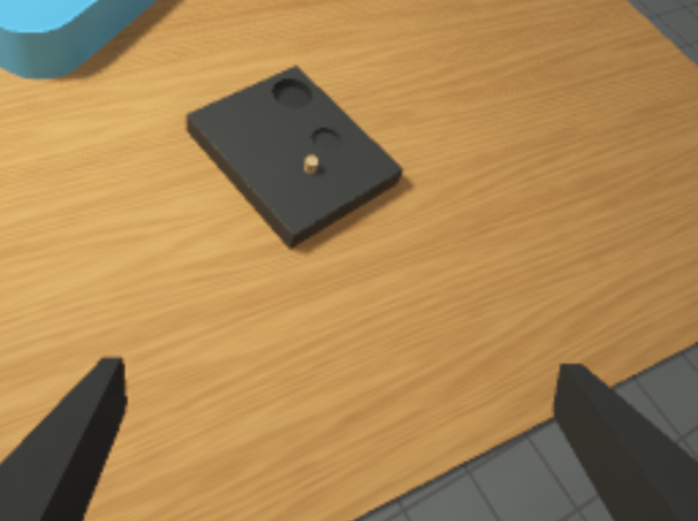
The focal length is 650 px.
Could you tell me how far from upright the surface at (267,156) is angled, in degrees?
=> 90
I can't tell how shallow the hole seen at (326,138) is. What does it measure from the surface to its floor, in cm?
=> 0.3
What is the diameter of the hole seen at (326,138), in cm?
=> 1.5
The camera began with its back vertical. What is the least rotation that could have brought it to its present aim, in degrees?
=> 57
